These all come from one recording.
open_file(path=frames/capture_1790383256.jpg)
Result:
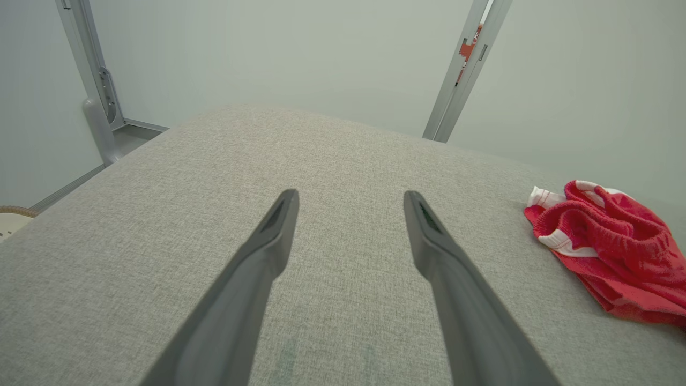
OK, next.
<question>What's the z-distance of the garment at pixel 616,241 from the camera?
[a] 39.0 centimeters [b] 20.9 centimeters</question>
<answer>[b]</answer>
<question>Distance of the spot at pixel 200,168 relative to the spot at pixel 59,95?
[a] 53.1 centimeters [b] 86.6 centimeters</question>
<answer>[a]</answer>
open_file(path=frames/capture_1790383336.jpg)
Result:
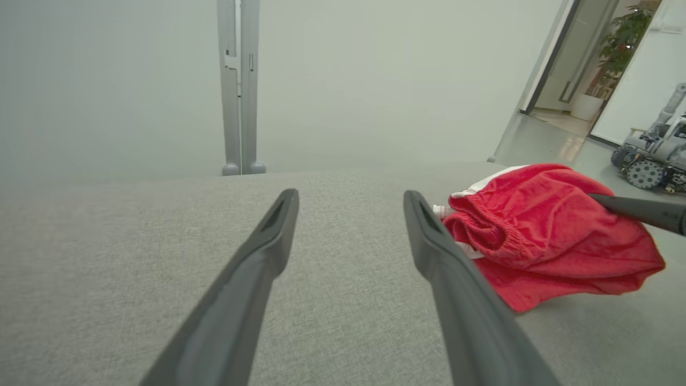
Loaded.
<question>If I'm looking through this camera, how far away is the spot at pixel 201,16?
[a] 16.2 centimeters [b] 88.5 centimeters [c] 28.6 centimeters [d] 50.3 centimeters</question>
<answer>[d]</answer>
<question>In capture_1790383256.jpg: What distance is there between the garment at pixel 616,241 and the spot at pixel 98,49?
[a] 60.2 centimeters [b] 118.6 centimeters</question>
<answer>[b]</answer>
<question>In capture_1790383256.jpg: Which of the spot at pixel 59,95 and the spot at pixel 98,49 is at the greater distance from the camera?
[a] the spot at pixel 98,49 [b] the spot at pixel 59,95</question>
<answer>[a]</answer>
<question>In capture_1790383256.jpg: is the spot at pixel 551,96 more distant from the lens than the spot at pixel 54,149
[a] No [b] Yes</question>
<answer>[b]</answer>
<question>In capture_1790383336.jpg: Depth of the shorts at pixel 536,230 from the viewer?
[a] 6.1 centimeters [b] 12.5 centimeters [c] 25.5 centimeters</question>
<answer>[c]</answer>
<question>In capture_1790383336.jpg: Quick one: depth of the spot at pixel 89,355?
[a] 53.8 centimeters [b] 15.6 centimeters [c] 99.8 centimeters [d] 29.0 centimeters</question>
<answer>[b]</answer>
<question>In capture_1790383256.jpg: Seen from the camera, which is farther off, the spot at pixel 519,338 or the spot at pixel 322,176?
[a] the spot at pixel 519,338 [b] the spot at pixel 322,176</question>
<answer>[b]</answer>
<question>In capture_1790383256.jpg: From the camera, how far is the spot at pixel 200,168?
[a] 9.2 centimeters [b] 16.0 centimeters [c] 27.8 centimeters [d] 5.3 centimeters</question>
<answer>[c]</answer>
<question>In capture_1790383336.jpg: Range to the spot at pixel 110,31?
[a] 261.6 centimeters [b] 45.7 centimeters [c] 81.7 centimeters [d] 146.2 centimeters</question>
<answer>[b]</answer>
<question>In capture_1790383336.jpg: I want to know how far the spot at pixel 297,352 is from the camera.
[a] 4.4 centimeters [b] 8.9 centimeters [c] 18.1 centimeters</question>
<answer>[c]</answer>
